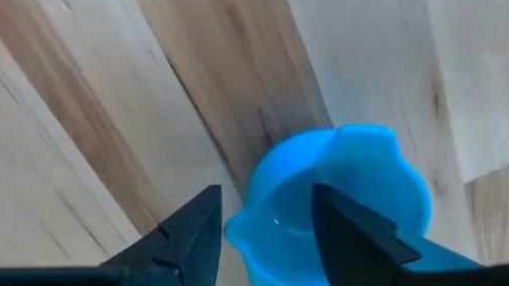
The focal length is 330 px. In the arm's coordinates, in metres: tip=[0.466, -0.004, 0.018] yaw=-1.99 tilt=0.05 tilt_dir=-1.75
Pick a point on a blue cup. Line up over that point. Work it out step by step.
Blue cup: pixel (347, 157)
Going straight down, the gripper lands at: (271, 198)
Offset right in the picture ~ 0.021 m
Offset up in the picture ~ 0.017 m
Picture right, in the arm's axes = (cos(yaw), sin(yaw)) = (cos(-1.99), sin(-1.99)) = (-0.407, -0.913)
Picture up, in the arm's axes = (-sin(yaw), cos(yaw)) = (0.913, -0.407)
Move = offset right * picture right + offset up * picture up = 0.021 * (-0.407, -0.913) + 0.017 * (0.913, -0.407) = (0.007, -0.026) m
New position = tip + move = (0.466, -0.004) + (0.007, -0.026) = (0.473, -0.030) m
Distance to move = sqrt(0.007**2 + (-0.026)**2) = 0.027 m
Lined up before moving (within 0.02 m)? 0.027 >= 0.02, so no
